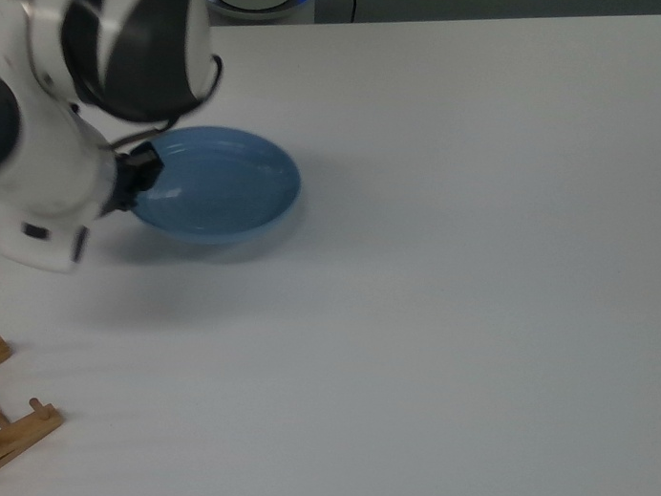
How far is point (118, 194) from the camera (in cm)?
76.9
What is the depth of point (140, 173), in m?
0.84
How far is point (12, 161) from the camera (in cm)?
56.3
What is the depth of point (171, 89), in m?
0.60
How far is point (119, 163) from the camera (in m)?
0.77
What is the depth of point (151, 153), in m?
0.82
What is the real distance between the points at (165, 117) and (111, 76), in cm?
4.8
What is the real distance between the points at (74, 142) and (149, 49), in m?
0.09
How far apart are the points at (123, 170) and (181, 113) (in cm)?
16.0
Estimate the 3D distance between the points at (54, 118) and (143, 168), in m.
0.23
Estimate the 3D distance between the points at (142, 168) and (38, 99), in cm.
25.4
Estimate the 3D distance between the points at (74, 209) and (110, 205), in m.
0.08
